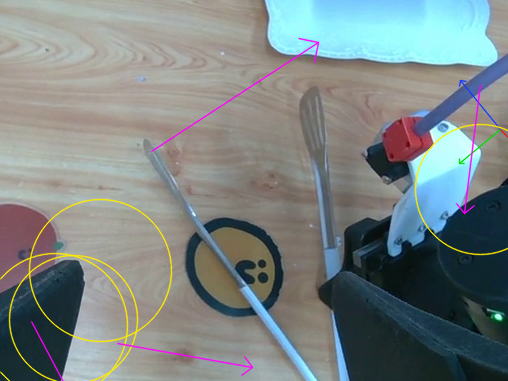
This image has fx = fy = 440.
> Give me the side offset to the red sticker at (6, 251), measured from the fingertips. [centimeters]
left: 16.6
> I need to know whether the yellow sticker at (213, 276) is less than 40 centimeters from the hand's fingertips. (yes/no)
yes
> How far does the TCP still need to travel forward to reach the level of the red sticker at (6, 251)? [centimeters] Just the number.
12.5
